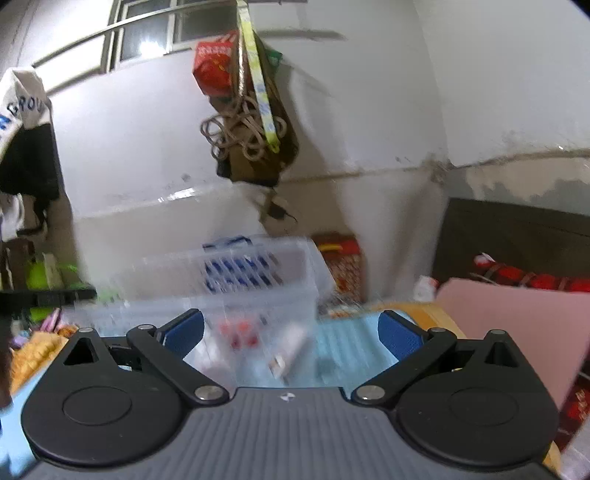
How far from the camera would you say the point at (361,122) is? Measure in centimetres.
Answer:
107.8 cm
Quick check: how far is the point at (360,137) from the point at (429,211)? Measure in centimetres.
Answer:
47.5 cm
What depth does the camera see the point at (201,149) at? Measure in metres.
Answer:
1.030 m
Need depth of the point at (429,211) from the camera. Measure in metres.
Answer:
1.185 m
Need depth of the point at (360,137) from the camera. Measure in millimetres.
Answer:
1091 mm
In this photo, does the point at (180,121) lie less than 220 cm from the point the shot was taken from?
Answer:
yes
